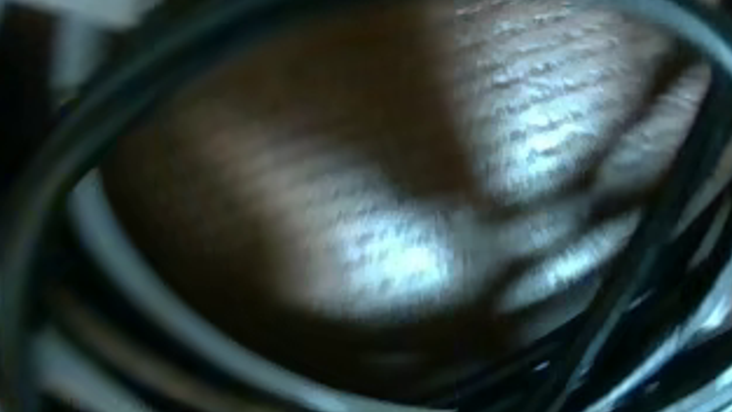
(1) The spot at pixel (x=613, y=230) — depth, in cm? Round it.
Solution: 11
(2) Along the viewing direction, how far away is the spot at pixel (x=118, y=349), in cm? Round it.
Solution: 11
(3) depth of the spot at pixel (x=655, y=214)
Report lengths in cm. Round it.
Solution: 10
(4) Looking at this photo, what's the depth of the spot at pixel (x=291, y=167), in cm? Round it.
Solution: 10
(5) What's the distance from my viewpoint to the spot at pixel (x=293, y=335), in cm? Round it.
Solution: 11
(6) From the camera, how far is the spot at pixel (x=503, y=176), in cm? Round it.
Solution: 10
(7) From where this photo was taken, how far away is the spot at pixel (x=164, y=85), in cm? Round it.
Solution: 9
